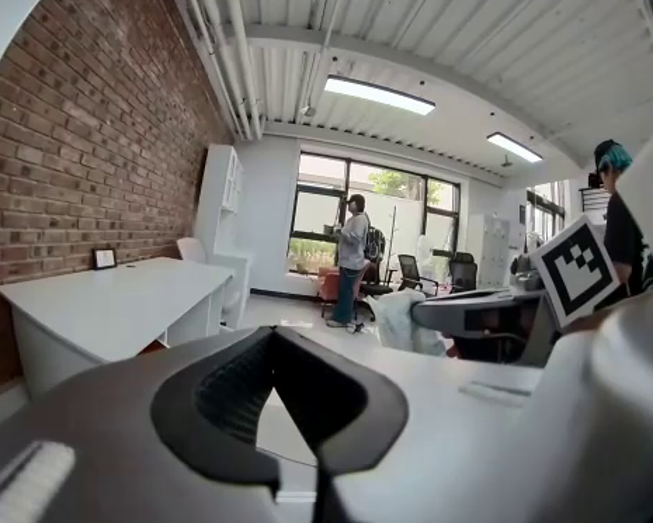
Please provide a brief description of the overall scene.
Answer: The photo shows a bright indoor workspace with pale desks, office chairs and large windows along the far wall. Two people are present, one standing near the windows and the other at the right edge. A dark gripper occupies the foreground.
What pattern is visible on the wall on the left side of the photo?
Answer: Reddish-brown brickwork
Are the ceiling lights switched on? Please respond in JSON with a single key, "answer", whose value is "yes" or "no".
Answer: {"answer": "yes"}
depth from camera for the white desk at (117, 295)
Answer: 0.55 meters
